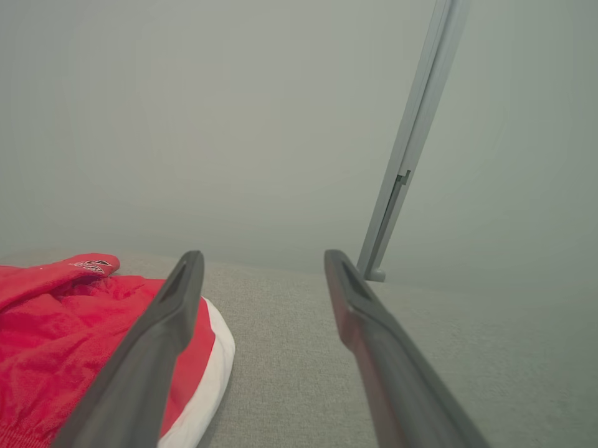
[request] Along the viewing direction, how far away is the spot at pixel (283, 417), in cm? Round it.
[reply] It's about 24 centimetres away.
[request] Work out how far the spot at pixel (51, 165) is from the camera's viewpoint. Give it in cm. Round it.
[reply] 62 centimetres from the camera.
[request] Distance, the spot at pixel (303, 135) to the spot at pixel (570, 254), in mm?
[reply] Roughly 804 millimetres.
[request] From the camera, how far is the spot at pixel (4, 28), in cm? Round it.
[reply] Estimated at 50 centimetres.
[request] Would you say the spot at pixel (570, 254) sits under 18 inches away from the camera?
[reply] no
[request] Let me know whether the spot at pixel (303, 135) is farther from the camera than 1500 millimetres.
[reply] no
